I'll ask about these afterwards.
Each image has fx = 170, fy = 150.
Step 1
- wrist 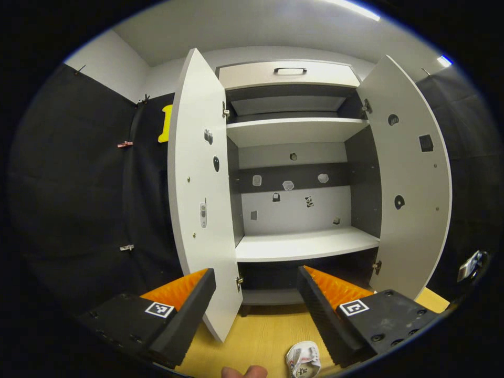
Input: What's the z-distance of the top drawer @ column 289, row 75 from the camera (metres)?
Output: Looking through the camera, the top drawer @ column 289, row 75 is about 0.433 m away.
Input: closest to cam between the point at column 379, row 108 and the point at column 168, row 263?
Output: Out of the point at column 379, row 108 and the point at column 168, row 263, closest to the camera is the point at column 379, row 108.
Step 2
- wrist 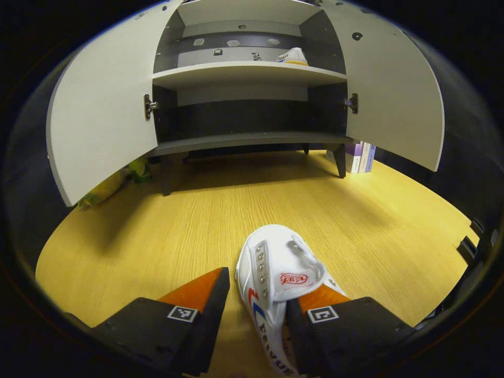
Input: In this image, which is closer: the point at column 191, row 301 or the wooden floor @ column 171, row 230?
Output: Measured from the camera, the closer of the point at column 191, row 301 and the wooden floor @ column 171, row 230 is the point at column 191, row 301.
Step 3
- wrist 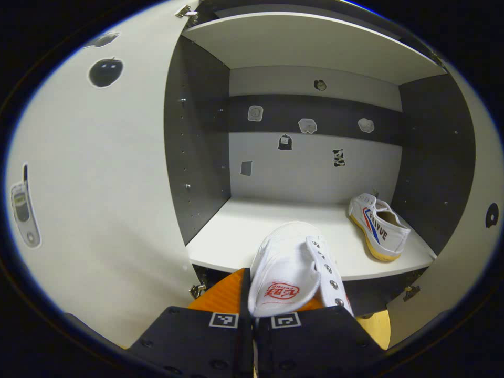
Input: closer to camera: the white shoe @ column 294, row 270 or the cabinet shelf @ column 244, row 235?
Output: Of the cabinet shelf @ column 244, row 235 and the white shoe @ column 294, row 270, the one nearer the lens is the white shoe.
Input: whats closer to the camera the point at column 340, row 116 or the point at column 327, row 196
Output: Of the point at column 340, row 116 and the point at column 327, row 196, the shallower in depth is the point at column 340, row 116.
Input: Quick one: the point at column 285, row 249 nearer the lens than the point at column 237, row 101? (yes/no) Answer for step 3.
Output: Yes.
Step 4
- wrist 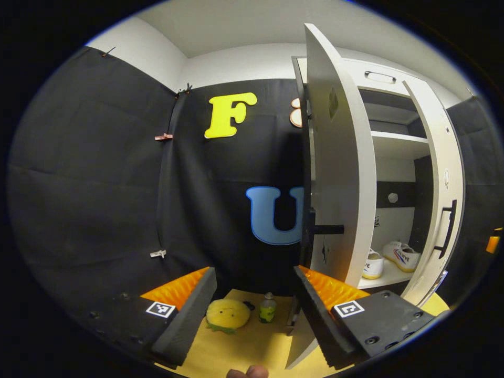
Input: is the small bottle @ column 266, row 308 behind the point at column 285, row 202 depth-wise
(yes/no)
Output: No.
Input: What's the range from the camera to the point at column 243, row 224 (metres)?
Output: The estimated depth of the point at column 243, row 224 from the camera is 0.842 m.
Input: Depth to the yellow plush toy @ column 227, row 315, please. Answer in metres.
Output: Measured from the camera, the yellow plush toy @ column 227, row 315 is 0.494 m away.
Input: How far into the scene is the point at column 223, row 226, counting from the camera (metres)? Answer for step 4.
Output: Measured from the camera, the point at column 223, row 226 is 0.852 m away.
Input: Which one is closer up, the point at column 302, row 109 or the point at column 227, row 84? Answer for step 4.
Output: Between the point at column 302, row 109 and the point at column 227, row 84, the lens is nearest to the point at column 302, row 109.
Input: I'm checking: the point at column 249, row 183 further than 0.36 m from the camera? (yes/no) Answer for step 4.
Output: Yes.
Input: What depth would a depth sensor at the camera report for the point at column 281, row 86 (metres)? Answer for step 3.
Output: From where the picture was taken, the point at column 281, row 86 is about 0.348 m away.
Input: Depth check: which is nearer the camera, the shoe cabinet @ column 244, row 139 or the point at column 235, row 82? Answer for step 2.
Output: Out of the shoe cabinet @ column 244, row 139 and the point at column 235, row 82, closest to the camera is the shoe cabinet @ column 244, row 139.
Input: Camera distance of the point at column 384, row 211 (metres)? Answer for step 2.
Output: The camera depth at the point at column 384, row 211 is 0.276 m.
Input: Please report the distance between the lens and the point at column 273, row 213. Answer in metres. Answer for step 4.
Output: The point at column 273, row 213 sits 0.819 m from the camera.
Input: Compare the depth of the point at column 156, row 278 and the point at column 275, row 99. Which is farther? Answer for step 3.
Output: For the point at column 156, row 278 versus the point at column 275, row 99, the deeper object is the point at column 275, row 99.
